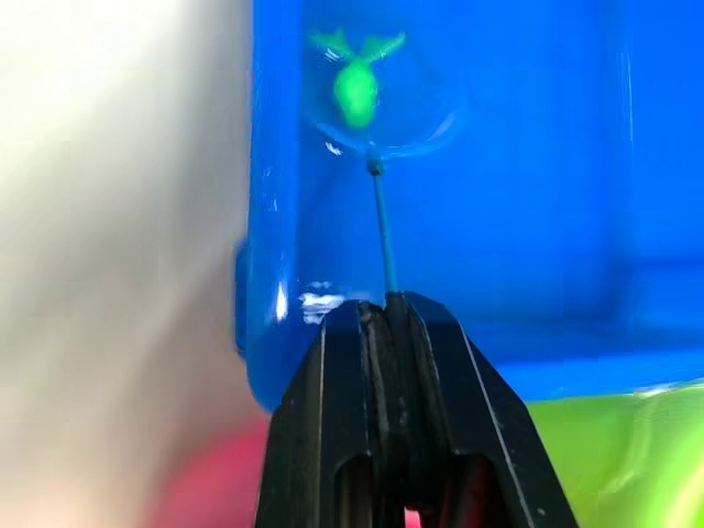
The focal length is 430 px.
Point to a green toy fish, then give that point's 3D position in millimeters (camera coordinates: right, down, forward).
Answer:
(355,85), at (1, -67, 165)

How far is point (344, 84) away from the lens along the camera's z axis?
16.5cm

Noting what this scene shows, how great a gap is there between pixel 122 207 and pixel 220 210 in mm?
34

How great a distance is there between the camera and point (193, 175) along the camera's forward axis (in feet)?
0.517

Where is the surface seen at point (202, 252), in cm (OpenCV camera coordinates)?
(-5.4, -0.3, 15.5)

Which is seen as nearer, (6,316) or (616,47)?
(6,316)

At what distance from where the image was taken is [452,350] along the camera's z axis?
0.067m

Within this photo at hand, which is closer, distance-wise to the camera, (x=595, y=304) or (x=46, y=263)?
(x=46, y=263)

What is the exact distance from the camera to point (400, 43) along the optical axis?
182mm

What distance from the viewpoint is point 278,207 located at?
0.389 feet

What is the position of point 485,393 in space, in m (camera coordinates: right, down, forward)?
(0.019, 0.019, 0.062)

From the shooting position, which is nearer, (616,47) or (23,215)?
(23,215)

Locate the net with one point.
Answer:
[380,106]

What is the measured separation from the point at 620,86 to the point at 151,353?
246mm

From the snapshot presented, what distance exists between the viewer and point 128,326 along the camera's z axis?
147 millimetres

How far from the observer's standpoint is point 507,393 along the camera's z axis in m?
0.063

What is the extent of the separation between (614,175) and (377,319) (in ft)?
0.623

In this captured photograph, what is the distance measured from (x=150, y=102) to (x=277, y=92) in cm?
6.9

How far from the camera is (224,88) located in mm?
164
